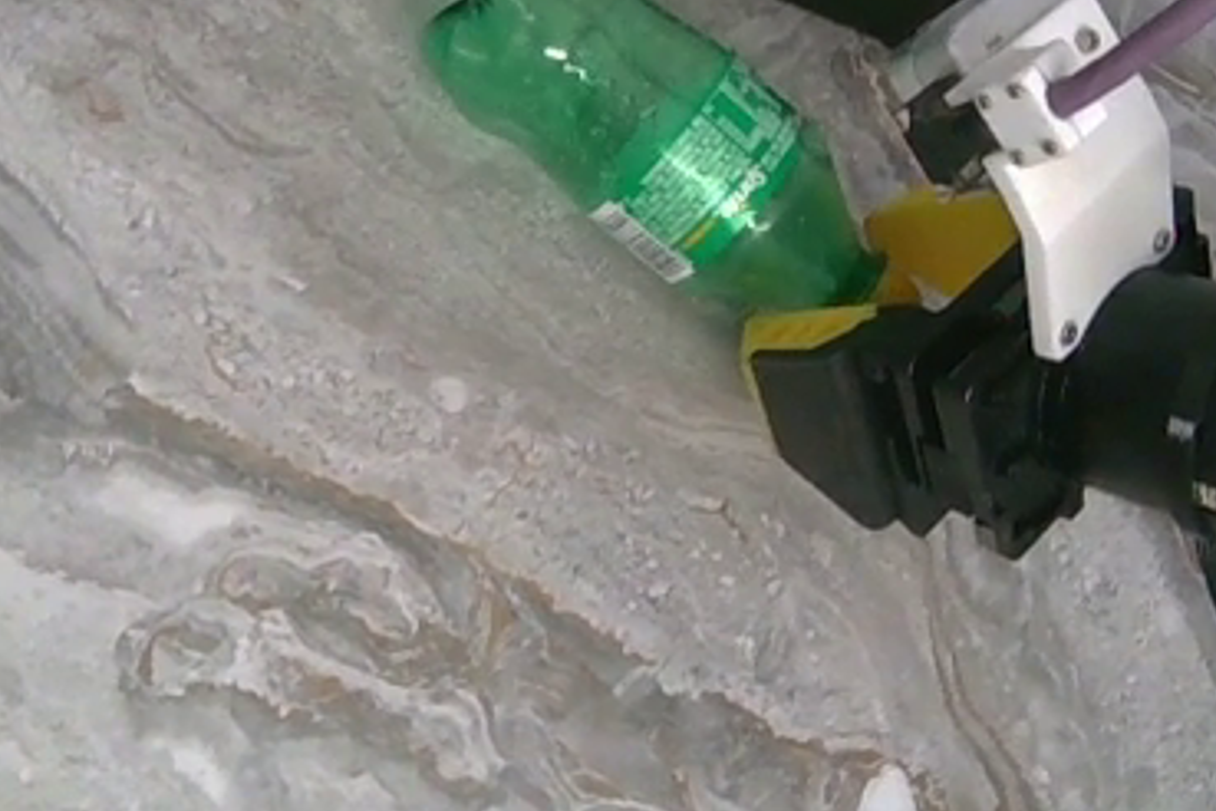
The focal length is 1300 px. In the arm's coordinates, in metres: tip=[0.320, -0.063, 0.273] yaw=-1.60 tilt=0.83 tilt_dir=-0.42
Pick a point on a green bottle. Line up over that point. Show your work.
Green bottle: pixel (647, 123)
Going straight down, the gripper lands at: (186, 697)
Gap right in the picture ≈ 0.103 m
Gap up in the picture ≈ 0.148 m
Picture right, in the arm's axes = (cos(yaw), sin(yaw)) = (cos(-1.60), sin(-1.60)) = (-0.029, -1.000)
Picture up, in the arm's axes = (-sin(yaw), cos(yaw)) = (1.000, -0.029)
Move = gap right · picture right + gap up · picture up = 0.103 · (-0.029, -1.000) + 0.148 · (1.000, -0.029) = (0.145, -0.107) m
New position = tip + move = (0.320, -0.063) + (0.145, -0.107) = (0.465, -0.170) m
Length of the move = √(0.145² + (-0.107)²) = 0.180 m
Lined up to begin with (within 0.02 m)? 0.180 ≥ 0.02, so no
